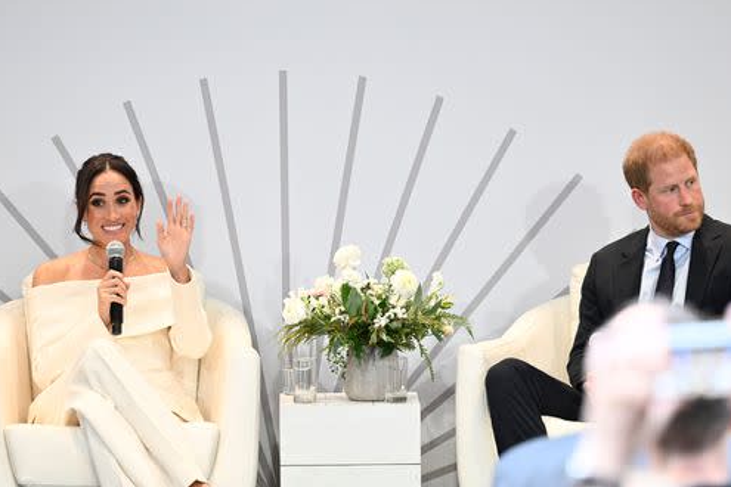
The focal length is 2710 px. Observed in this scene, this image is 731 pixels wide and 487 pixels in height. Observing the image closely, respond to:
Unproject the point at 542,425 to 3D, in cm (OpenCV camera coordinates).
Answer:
(60, 62, 926)

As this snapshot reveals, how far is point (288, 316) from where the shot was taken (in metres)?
9.71

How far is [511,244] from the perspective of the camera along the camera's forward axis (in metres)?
11.3

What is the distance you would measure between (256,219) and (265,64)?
64 cm

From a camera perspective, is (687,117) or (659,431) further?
(687,117)

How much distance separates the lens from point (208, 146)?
36.9 ft

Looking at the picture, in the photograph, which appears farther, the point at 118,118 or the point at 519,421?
the point at 118,118

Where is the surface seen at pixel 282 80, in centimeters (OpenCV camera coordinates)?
(-34, -68, 1125)

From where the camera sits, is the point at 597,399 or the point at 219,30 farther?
the point at 219,30

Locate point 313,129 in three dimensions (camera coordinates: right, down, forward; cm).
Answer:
(-21, -47, 1124)

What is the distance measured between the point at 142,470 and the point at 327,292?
44.1 inches

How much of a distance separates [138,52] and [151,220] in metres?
0.70

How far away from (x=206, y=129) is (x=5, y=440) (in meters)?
2.19

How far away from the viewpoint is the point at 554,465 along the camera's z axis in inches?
107

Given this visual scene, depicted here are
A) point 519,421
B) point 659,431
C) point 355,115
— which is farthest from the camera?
point 355,115

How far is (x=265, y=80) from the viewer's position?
1124 centimetres

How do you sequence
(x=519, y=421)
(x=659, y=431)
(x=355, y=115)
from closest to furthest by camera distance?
(x=659, y=431) → (x=519, y=421) → (x=355, y=115)

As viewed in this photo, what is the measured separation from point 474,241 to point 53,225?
5.76ft

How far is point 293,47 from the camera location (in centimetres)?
1124

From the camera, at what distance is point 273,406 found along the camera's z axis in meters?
11.3

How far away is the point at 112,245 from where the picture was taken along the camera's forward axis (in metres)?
9.73

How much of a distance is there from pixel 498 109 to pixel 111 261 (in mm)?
2181

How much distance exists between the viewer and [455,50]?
11.3m
